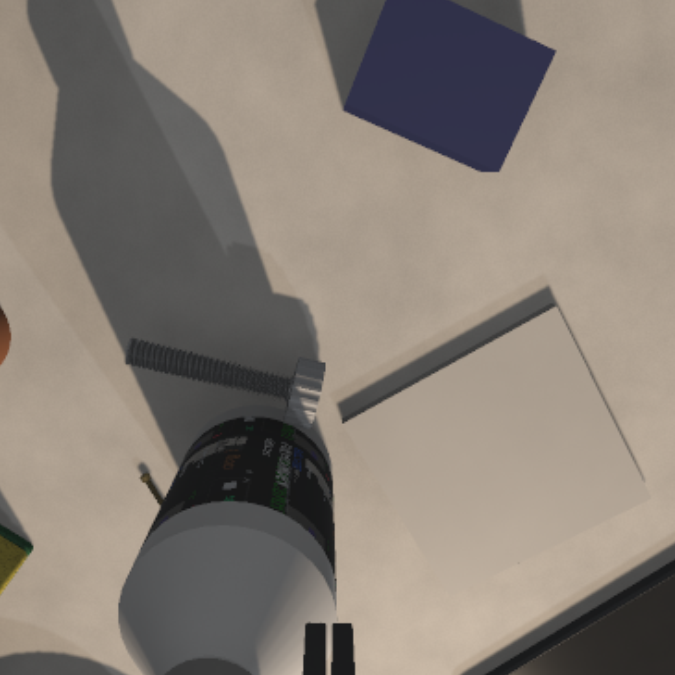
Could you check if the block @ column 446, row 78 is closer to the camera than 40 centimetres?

Yes

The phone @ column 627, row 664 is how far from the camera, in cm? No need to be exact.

33 centimetres

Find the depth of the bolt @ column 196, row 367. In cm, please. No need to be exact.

28 centimetres

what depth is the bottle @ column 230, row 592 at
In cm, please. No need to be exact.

18 centimetres

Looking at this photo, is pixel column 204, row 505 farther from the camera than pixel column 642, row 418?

No

